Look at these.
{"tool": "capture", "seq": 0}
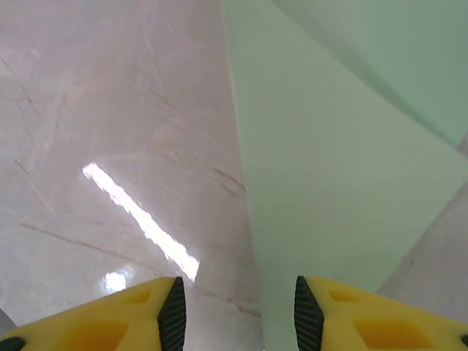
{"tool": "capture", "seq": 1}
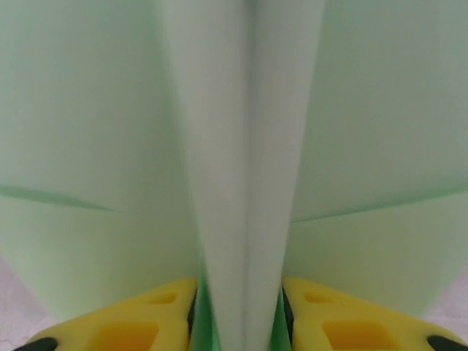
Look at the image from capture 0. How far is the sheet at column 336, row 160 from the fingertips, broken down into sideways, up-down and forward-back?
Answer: Right: 3.2 cm, then up: 1.5 cm, then forward: 4.3 cm
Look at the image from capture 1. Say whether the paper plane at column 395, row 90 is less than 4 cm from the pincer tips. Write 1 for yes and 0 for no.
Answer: 0
